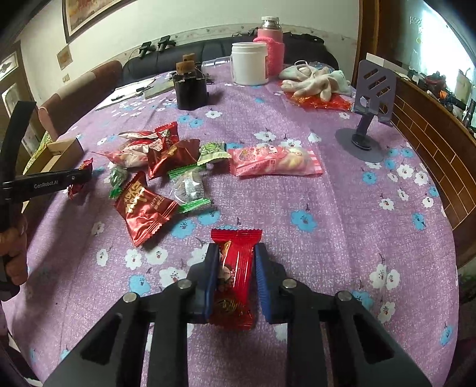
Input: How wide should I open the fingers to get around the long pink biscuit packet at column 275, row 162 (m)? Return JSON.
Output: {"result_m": 0.030}
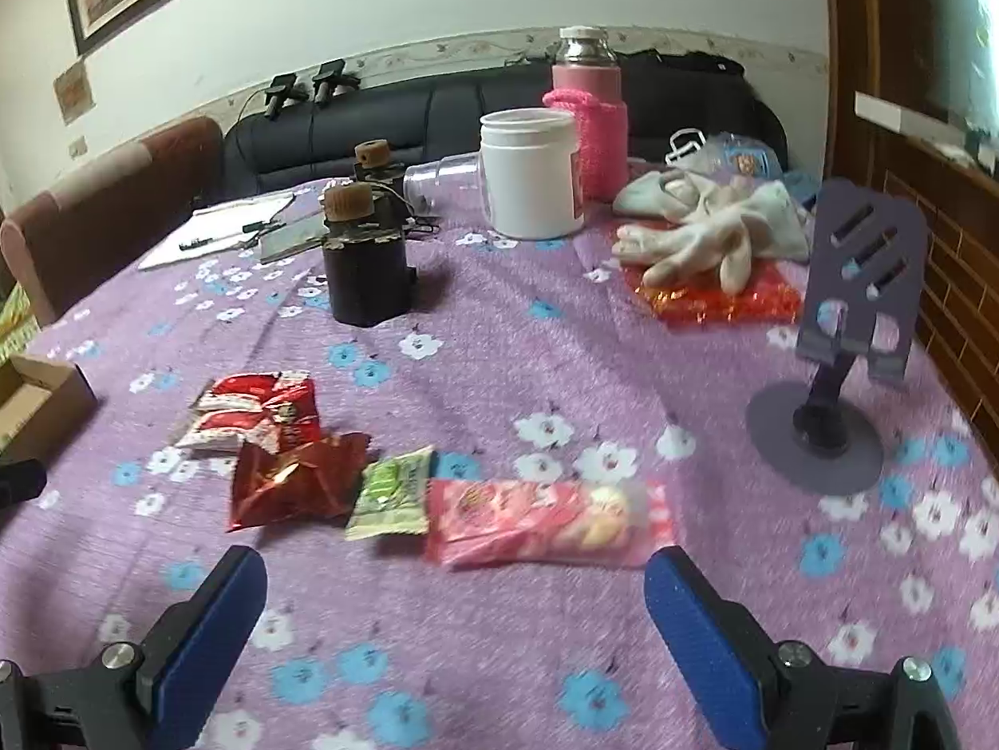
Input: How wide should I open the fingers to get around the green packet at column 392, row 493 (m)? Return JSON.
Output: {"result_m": 0.028}
